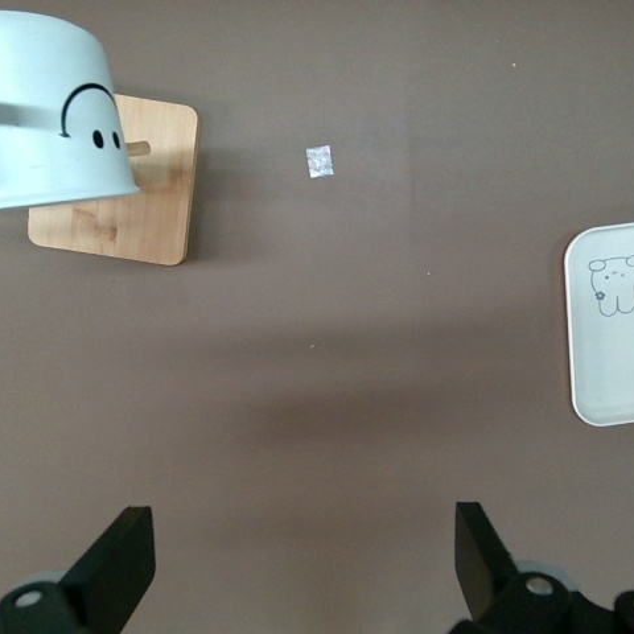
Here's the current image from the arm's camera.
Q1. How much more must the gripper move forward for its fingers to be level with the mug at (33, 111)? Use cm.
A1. 9.3 cm.

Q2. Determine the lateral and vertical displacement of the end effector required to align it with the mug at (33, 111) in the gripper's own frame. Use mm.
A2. Left: 137 mm and up: 156 mm.

